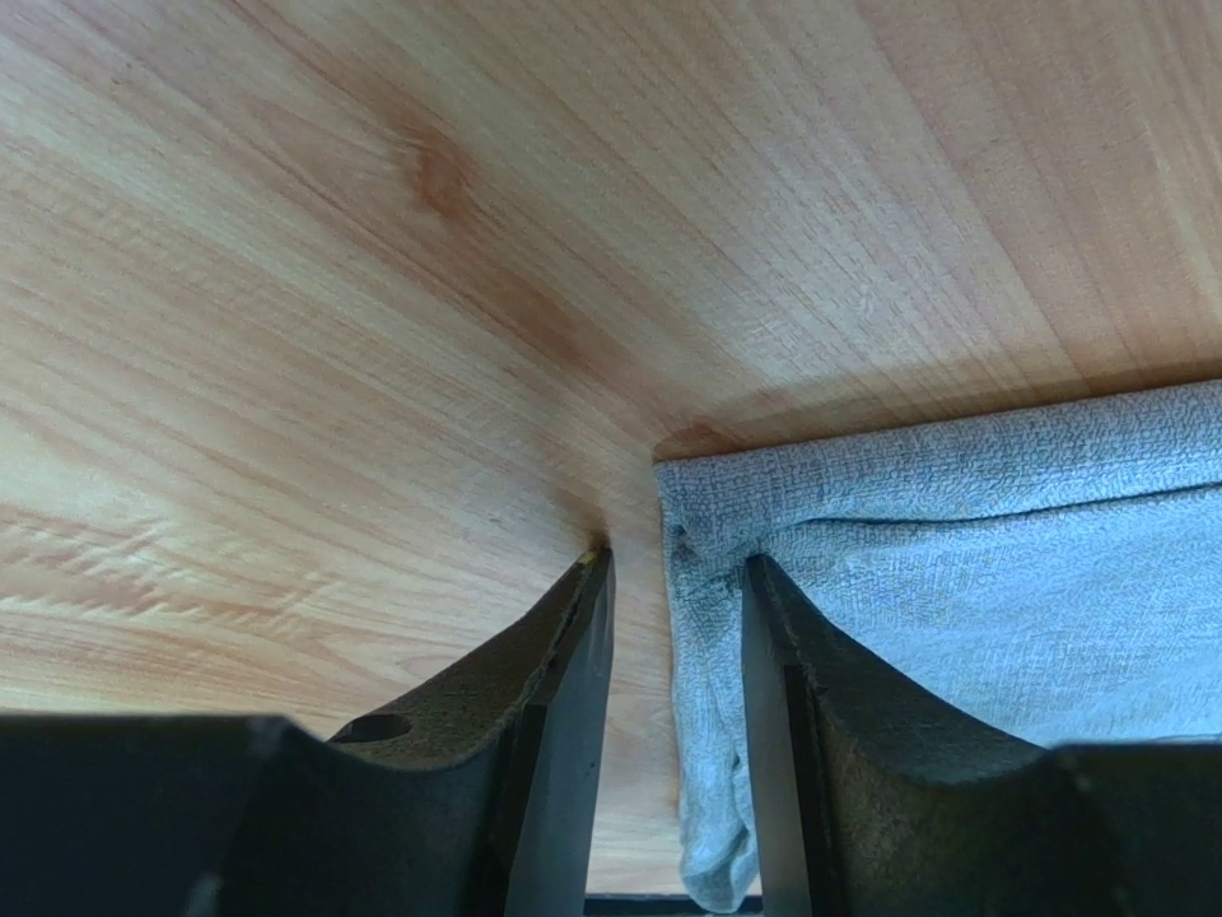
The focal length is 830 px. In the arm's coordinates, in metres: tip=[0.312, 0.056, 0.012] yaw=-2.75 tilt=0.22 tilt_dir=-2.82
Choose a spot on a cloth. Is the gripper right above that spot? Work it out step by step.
Cloth: at (1113, 562)
Going straight down, the gripper lands at: (677, 571)
Offset right in the picture: about 0.097 m
Offset up in the picture: about -0.026 m
Picture right, in the arm's axes = (cos(yaw), sin(yaw)) = (cos(-2.75), sin(-2.75)) = (-0.924, -0.382)
Picture up, in the arm's axes = (-sin(yaw), cos(yaw)) = (0.382, -0.924)
Move = offset right * picture right + offset up * picture up = 0.097 * (-0.924, -0.382) + (-0.026) * (0.382, -0.924) = (-0.100, -0.013) m
Target = tip + move = (0.312, 0.056) + (-0.100, -0.013) = (0.212, 0.043) m
Length of the move = sqrt((-0.100)^2 + (-0.013)^2) = 0.101 m
Lined up (within 0.02 m)? 0.101 >= 0.02, so no
